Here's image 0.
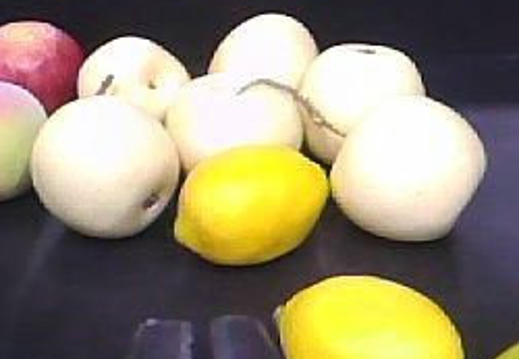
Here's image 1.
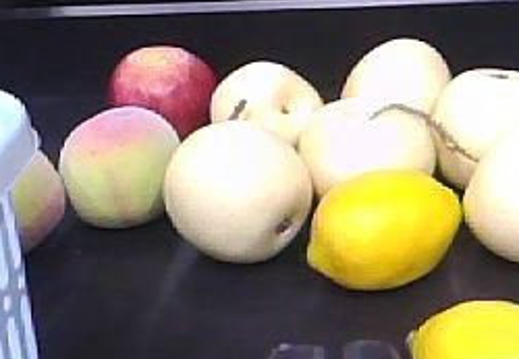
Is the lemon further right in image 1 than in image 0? yes
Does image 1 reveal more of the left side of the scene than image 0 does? yes
